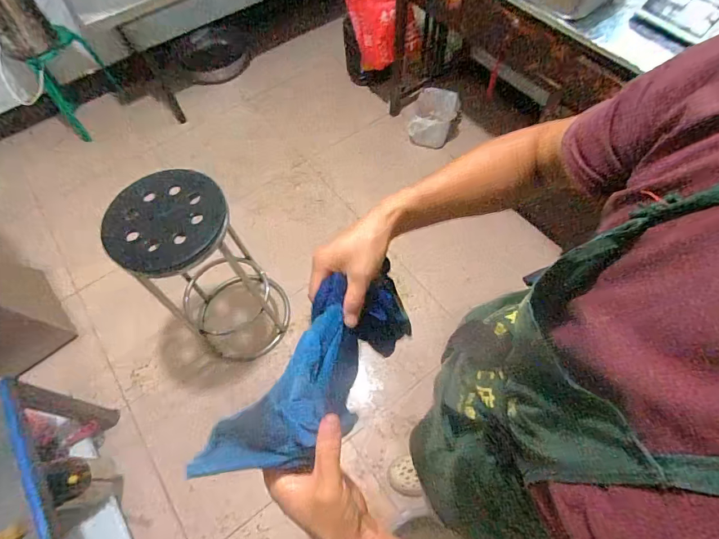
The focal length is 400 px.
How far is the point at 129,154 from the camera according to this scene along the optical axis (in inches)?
82.98

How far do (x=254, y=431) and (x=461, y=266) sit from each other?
4.323 feet

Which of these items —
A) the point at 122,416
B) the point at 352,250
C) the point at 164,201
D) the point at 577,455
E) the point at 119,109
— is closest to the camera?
the point at 577,455

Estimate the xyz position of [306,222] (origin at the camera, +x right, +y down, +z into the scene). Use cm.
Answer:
(-24.1, -21.2, 178.6)

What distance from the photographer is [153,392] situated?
1451mm

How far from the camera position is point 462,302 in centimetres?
157.1

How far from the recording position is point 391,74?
182.1 cm

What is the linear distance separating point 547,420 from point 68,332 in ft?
5.924

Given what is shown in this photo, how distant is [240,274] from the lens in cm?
159.1

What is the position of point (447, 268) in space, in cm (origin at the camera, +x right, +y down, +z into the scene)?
(34.7, -0.4, 156.2)

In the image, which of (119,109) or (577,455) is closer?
(577,455)

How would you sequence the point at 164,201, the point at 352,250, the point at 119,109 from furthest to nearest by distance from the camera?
the point at 119,109 > the point at 164,201 > the point at 352,250

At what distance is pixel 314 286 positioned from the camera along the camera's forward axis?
458 mm

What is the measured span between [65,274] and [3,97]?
935mm

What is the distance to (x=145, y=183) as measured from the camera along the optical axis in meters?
1.025

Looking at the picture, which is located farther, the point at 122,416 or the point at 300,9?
the point at 300,9

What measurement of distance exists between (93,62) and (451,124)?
1809mm

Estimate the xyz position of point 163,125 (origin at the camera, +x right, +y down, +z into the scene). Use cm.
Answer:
(-102.7, -75.8, 207.5)

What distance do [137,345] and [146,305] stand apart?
168 millimetres

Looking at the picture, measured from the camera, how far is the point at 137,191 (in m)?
1.014

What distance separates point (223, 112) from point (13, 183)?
103.8 centimetres

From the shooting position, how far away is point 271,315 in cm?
152.6

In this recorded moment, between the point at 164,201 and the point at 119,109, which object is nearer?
the point at 164,201
